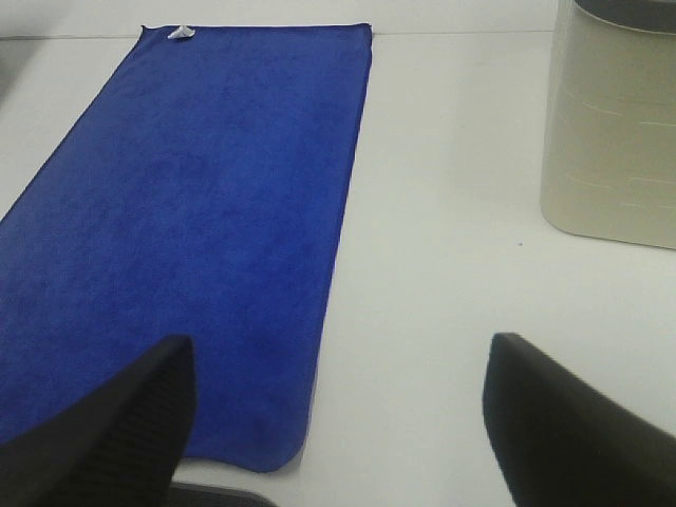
Q1. What's the fingertip-to-target distance if the target is the towel at pixel (191, 222) in cm? Reply in plain English.
A1. About 40.9 centimeters straight-line.

Q2. For the TCP to reach the bin at pixel (613, 127), what translation is needed in the TCP frame in cm? Reply in plain English.
A2. 19.1 centimeters right, 1.2 centimeters up and 25.7 centimeters forward, gripper frame.

